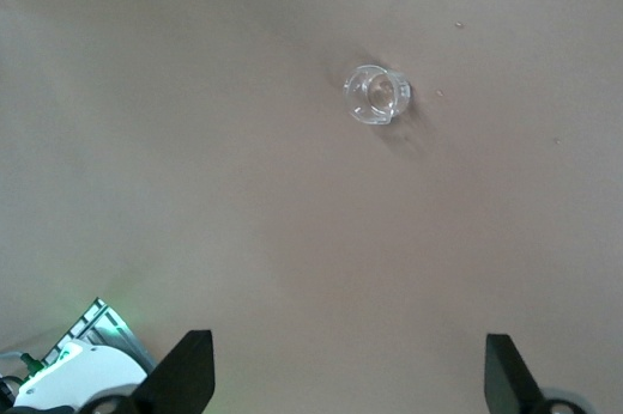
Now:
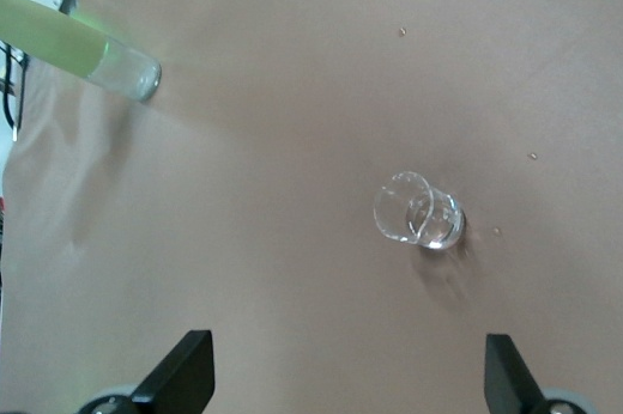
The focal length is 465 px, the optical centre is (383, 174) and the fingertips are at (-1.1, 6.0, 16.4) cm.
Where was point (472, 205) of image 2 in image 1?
[414, 73]
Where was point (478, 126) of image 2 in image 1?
[407, 0]
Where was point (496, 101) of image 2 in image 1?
out of view
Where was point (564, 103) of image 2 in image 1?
out of view
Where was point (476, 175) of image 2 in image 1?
[413, 47]
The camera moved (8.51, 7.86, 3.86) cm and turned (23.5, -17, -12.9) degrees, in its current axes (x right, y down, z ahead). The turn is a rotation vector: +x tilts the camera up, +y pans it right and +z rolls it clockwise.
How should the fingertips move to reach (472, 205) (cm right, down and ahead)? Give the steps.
In image 1: (414, 73)
Lens distortion: small
With the camera's turn undone = (414, 73) rotated by (-23.5, 17, 12.9) degrees = (562, 293)
Shift in x = 562 - 472 = 90 px
Pixels from centre = 562 - 383 = 179 px
Depth = (focal length × move right - pixels from centre × move ahead) / shift = (465 × 8.51 - 179 × 3.86) / 90 = (3957.15 - 690.94) / 90 = 3266.21 / 90 = 36.3 cm
Right of the camera = (x - centre x) × depth / focal length = (472 - 383) × 36.3 / 465 = 6.9 cm
Down from the camera = (y - centre y) × depth / focal length = (205 - 174) × 36.3 / 465 = 2.4 cm
Offset = (right, down, depth) - fingertips = (6.9, 2.4, 36.3) - (-1.1, 6.0, 16.4) = (8.0, -3.6, 19.9) cm
If I closed now, would that point be between the fingertips? no
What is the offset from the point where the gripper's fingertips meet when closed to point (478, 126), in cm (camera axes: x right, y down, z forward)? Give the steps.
In image 1: (407, 0)
Lens distortion: small
With the camera's turn undone = (407, 0) rotated by (-23.5, 17, 12.9) degrees = (564, 219)
Shift in y = 219 - 126 = 93 px
Pixels from centre = 219 - 174 = 45 px
Depth = (focal length × move down - pixels from centre × move ahead) / shift = (465 × 7.86 - 45 × 3.86) / 93 = (3654.9 - 173.7) / 93 = 3481.2 / 93 = 37.4 cm
Right of the camera = (x - centre x) × depth / focal length = (478 - 383) × 37.4 / 465 = 7.6 cm
Down from the camera = (y - centre y) × depth / focal length = (126 - 174) × 37.4 / 465 = -3.9 cm
Offset = (right, down, depth) - fingertips = (7.6, -3.9, 37.4) - (-1.1, 6.0, 16.4) = (8.7, -9.9, 21.0) cm
If I closed now, would that point be between the fingertips? no
